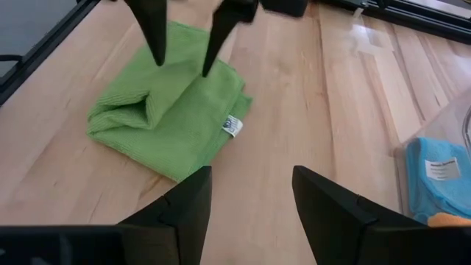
Question: If the gripper is at the image centre, which way, left or right, must it move in the image to get away from the cloth located at (442,219)?
Answer: left

Question: Where, left or right, would the cloth located at (442,219) be in a left-right mirrored copy of the picture?
Answer: left

Question: If the two vertical halves of the frame changed places, would the part of the green towel located at (159,113) be found to the right of the centre line?
Answer: yes

